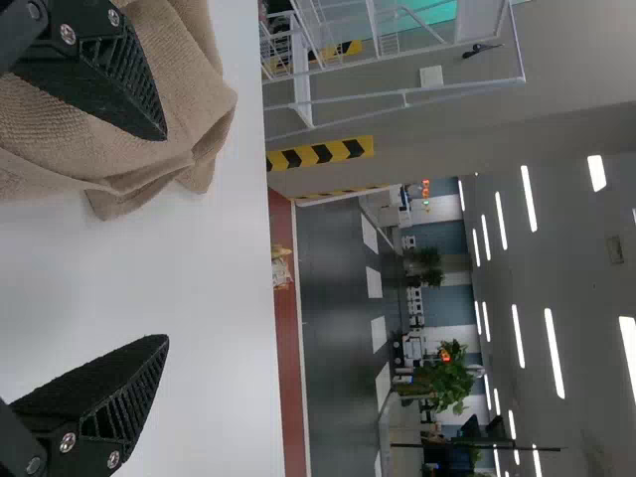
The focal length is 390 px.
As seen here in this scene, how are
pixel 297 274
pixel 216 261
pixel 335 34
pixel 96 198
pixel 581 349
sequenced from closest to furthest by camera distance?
pixel 96 198
pixel 216 261
pixel 335 34
pixel 297 274
pixel 581 349

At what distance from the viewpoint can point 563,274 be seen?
493.3cm

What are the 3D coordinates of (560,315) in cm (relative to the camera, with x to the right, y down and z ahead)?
(318.1, 106.2, 518.0)

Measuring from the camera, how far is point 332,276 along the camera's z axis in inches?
171.90

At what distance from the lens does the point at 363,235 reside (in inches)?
268.14

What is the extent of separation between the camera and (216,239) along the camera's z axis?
422 millimetres

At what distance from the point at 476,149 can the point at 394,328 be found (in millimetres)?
7710

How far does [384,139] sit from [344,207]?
128.44 inches

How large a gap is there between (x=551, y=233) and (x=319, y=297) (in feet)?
11.43

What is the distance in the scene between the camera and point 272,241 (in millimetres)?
2769

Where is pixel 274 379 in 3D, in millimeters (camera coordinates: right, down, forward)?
(-64, 193, 525)

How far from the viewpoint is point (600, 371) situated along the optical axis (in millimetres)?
4121

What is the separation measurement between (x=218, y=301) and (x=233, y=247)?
7.2 centimetres

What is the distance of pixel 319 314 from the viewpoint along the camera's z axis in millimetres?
3695

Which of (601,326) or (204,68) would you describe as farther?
(601,326)

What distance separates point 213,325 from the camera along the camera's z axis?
0.40 metres

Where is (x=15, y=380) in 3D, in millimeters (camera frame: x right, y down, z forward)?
(-161, 76, 203)

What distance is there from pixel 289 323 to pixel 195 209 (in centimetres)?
258.4

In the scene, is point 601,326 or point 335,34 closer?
point 335,34

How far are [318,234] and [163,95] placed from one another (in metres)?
3.73

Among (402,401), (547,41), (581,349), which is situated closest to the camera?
(547,41)

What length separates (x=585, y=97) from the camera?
6.385 ft

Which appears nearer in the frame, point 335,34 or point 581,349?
point 335,34
